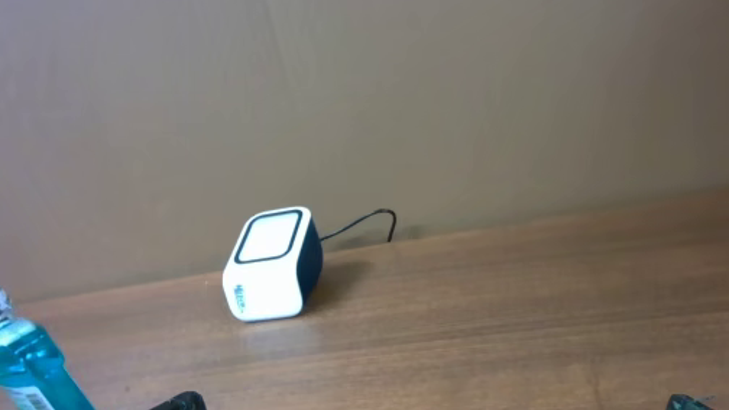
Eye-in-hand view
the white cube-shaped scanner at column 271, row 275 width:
4 in.
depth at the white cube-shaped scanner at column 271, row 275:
20 in.
